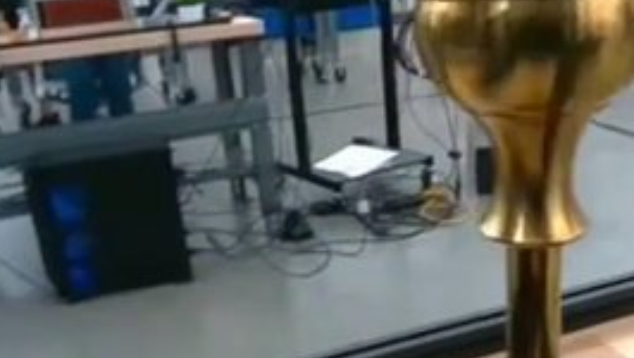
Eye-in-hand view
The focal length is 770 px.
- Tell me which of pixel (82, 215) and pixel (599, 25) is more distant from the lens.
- It would be pixel (82, 215).
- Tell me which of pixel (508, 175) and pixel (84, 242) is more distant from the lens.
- It would be pixel (84, 242).
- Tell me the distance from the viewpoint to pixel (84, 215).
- About 2.90 meters from the camera.
